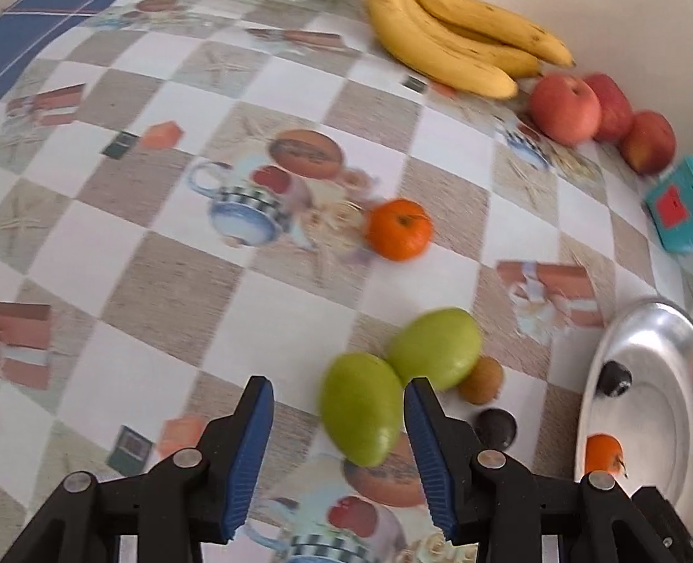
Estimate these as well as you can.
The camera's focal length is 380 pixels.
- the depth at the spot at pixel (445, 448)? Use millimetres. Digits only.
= 81
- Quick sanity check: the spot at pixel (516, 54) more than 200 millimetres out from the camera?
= Yes
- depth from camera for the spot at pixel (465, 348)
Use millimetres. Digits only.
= 175
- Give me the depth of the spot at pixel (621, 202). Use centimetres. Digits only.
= 30.2
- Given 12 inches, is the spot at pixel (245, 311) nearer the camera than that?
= Yes
